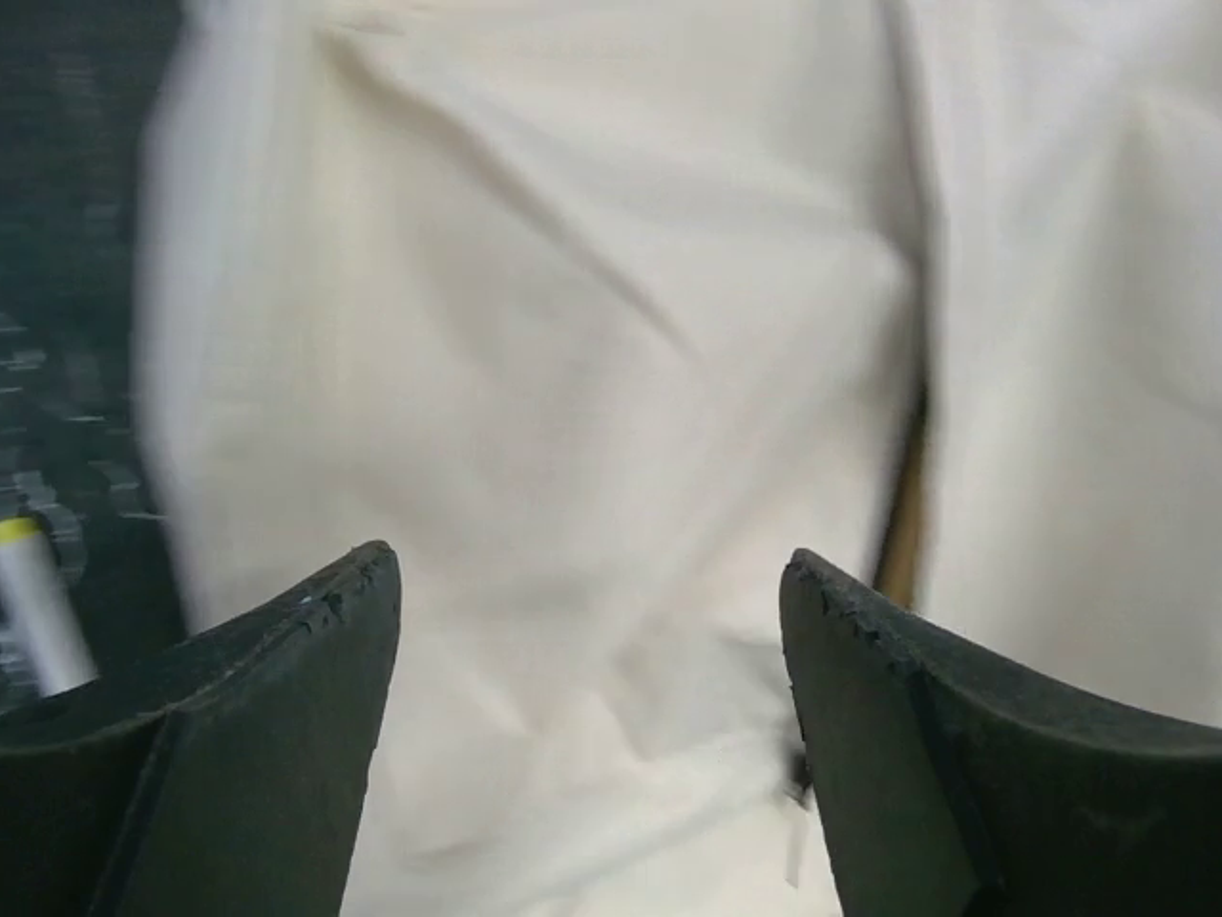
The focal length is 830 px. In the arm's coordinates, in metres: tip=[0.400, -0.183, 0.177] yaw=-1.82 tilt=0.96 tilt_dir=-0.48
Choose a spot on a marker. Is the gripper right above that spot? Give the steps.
Marker: pixel (21, 572)
Where the gripper would land: (502, 545)
Gap right in the image: about -0.136 m
Gap up in the image: about -0.011 m
Image right, in the arm's axes = (cos(yaw), sin(yaw)) = (cos(-1.82), sin(-1.82)) = (-0.247, -0.969)
Image up, in the arm's axes = (-sin(yaw), cos(yaw)) = (0.969, -0.247)
Move = gap right * image right + gap up * image up = -0.136 * (-0.247, -0.969) + (-0.011) * (0.969, -0.247) = (0.023, 0.135) m
Target = tip + move = (0.400, -0.183) + (0.023, 0.135) = (0.423, -0.048) m
Length of the move = sqrt(0.023^2 + 0.135^2) = 0.137 m
Lined up (within 0.02 m)? 0.137 >= 0.02, so no
